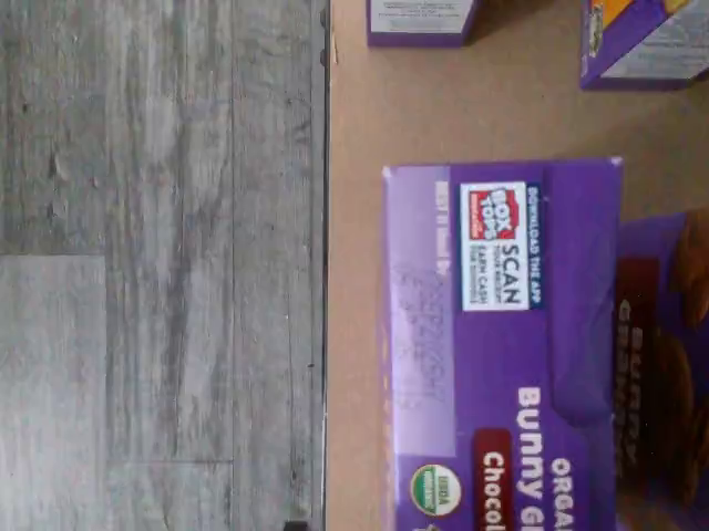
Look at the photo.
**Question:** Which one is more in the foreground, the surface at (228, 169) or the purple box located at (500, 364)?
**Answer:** the purple box located at (500, 364)

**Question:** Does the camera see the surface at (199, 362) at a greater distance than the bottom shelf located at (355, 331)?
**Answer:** yes

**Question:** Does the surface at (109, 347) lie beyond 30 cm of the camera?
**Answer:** yes

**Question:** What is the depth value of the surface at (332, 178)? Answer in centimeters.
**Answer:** about 33.2 cm

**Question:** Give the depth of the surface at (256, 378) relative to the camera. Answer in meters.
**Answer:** about 0.403 m

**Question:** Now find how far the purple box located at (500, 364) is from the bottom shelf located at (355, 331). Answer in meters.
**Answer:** about 0.208 m

